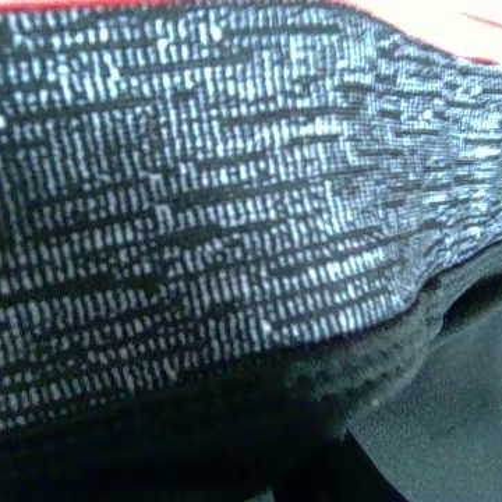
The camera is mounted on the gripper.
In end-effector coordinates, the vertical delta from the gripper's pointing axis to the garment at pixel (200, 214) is 49 millimeters up.
